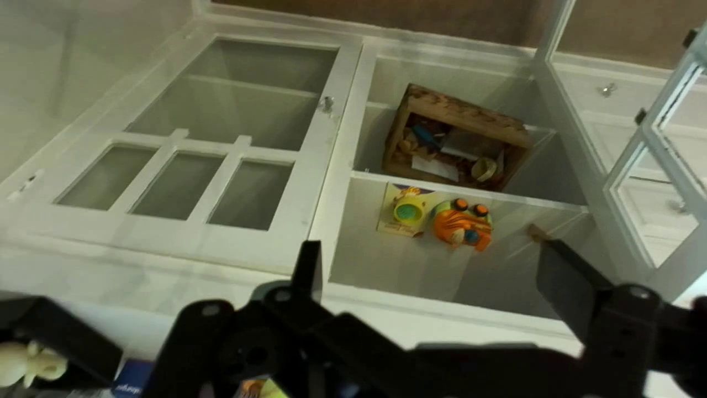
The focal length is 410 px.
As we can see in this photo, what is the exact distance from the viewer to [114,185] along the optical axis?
2.332 feet

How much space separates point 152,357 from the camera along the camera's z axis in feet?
1.913

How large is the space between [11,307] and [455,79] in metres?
1.187

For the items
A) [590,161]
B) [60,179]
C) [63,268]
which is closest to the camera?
[63,268]

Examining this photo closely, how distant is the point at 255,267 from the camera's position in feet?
1.869

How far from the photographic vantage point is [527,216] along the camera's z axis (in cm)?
81.1

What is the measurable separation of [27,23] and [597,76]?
1.366m

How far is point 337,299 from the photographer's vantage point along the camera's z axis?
539 millimetres

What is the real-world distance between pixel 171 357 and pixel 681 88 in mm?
754

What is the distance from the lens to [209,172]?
74.9 centimetres

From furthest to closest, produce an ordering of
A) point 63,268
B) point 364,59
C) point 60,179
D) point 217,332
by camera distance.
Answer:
point 364,59 → point 60,179 → point 63,268 → point 217,332

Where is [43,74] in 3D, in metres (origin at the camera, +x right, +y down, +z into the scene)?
(-0.561, -0.228, 0.727)

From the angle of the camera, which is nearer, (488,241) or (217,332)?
(217,332)

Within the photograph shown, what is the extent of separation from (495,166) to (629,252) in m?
0.403

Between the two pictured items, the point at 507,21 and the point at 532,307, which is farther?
the point at 507,21

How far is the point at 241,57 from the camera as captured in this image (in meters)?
1.267

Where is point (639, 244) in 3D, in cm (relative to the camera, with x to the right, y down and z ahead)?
(43.0, 6.5, 61.7)

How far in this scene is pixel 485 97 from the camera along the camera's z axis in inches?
51.02

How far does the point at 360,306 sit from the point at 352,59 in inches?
32.29

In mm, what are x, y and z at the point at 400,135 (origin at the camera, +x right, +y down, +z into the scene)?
(105, -160, 980)

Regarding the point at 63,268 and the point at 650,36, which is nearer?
the point at 63,268

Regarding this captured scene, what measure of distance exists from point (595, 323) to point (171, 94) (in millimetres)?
1076

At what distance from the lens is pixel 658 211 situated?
2.196 feet
